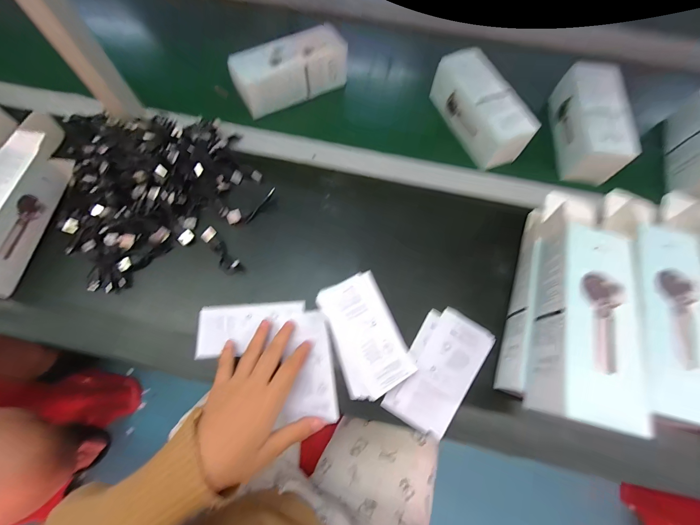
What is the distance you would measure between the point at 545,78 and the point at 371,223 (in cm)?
48.8

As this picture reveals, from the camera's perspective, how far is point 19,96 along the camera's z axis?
1.450ft

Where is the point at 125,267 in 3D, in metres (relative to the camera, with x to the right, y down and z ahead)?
(-0.269, 0.006, 0.366)

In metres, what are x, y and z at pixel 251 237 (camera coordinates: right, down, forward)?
(-0.127, -0.032, 0.396)

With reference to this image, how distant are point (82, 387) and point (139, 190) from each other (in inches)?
34.15

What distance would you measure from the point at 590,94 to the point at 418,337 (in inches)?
16.18

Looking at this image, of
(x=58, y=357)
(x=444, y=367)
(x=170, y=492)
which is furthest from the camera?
(x=58, y=357)

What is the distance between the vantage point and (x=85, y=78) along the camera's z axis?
397mm

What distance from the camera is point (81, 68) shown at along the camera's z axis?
39.3 centimetres

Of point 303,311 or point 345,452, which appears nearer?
point 303,311

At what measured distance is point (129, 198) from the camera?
37.5 centimetres

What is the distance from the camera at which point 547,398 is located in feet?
0.810

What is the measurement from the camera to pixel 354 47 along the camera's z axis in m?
0.526

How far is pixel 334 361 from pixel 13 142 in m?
0.475

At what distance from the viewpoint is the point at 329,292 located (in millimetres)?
349

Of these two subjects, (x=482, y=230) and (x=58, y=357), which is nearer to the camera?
(x=482, y=230)

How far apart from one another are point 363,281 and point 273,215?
0.498 ft

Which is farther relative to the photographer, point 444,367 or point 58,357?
point 58,357

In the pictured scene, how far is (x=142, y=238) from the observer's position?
0.379m

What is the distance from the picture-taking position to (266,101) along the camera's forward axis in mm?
458

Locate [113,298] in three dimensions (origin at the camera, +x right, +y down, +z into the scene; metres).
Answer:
(-0.283, 0.043, 0.365)

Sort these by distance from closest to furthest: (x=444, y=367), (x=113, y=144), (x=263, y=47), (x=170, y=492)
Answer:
(x=170, y=492) < (x=444, y=367) < (x=113, y=144) < (x=263, y=47)

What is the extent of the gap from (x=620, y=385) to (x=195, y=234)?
0.448 metres
